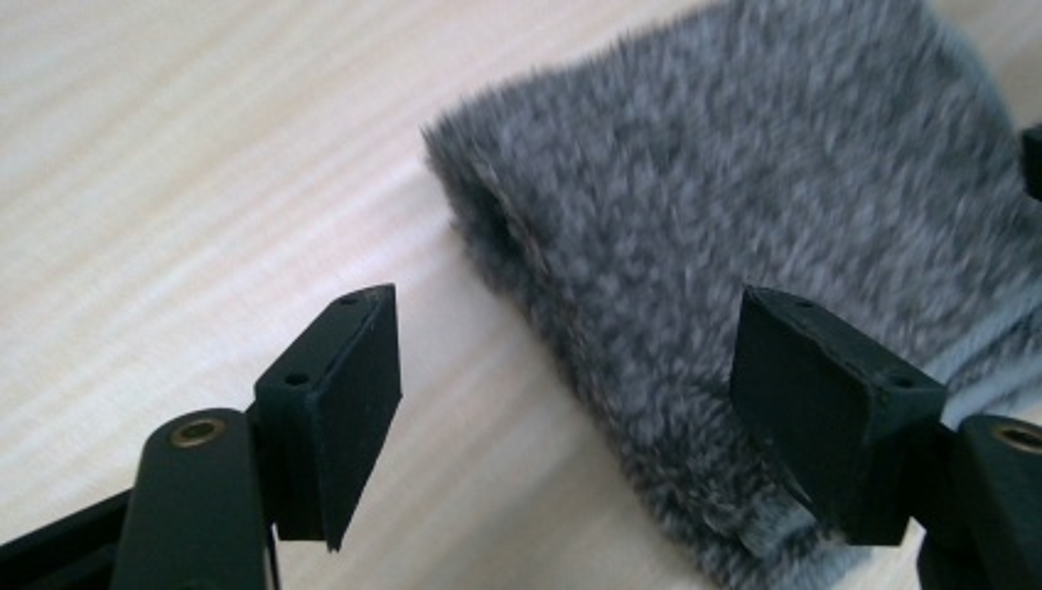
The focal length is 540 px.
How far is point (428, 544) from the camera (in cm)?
12.4
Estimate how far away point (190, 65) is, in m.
0.173
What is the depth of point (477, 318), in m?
0.145
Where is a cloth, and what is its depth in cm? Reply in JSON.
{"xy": [686, 283], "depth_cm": 12.8}
